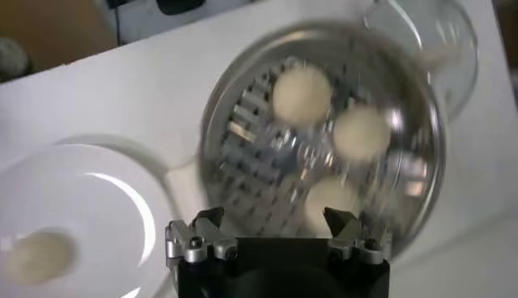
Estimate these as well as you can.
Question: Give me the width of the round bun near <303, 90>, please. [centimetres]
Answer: 8.0 centimetres.

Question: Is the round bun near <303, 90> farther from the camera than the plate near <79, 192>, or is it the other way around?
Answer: The plate.

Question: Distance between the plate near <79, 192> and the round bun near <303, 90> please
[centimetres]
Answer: 40.8 centimetres.

